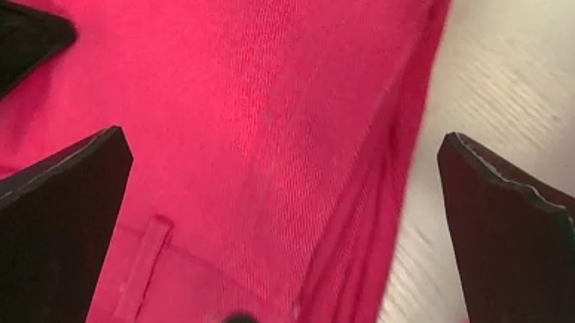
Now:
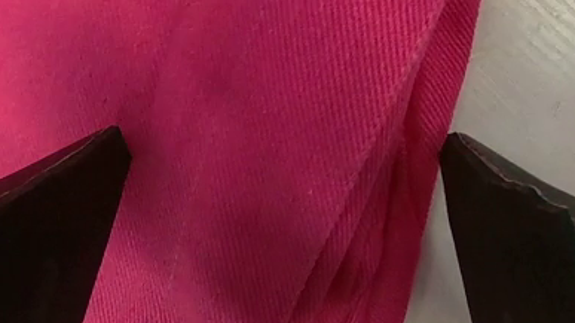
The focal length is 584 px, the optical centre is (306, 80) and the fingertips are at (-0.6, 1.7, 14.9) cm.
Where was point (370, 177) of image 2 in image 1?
[366, 158]
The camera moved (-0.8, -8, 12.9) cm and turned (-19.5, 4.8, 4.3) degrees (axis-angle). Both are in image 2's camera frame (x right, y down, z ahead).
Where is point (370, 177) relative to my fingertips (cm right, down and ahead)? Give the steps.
Same point in image 1: (366, 158)
Lens distortion: small
With the camera's turn undone = (366, 158) rotated by (19.5, -4.8, -4.3) degrees = (315, -46)
Disparity in y = -46 - 177 = -223 px
Pixels from centre = -46 - 80 = -126 px
Depth = (focal length × move down - pixels from centre × move ahead) / disparity = (584 × (-8) - (-126) × 12.9) / (-223) = (-4672 - (-1625.4)) / (-223) = -3046.6 / (-223) = 13.7 cm
Right of the camera = (x - centre x) × depth / focal length = (370 - 306) × 13.7 / 584 = 1.5 cm
Down from the camera = (y - centre y) × depth / focal length = (177 - 80) × 13.7 / 584 = 2.3 cm
Offset = (right, down, depth) - fingertips = (1.5, 2.3, 13.7) - (-0.6, 1.7, 14.9) = (2.1, 0.6, -1.2) cm
If I closed now, would that point be between the fingertips? maybe
